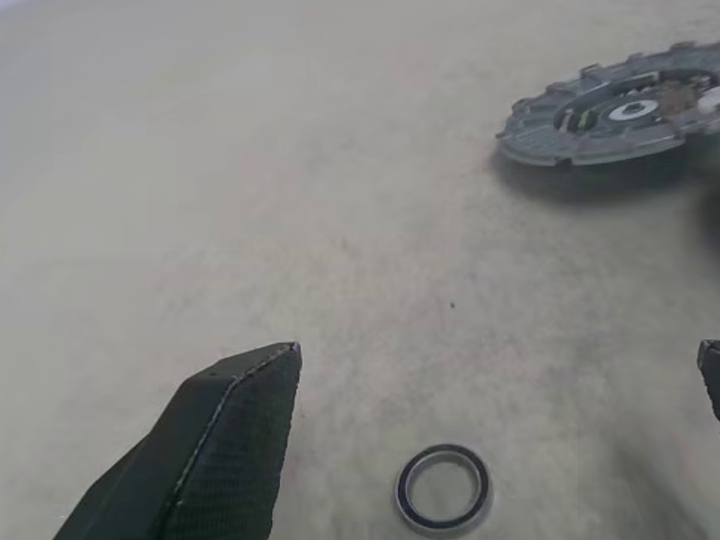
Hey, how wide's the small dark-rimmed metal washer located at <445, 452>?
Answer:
0.7 inches
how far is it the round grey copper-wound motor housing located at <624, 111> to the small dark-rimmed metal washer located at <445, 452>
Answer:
5.0 inches
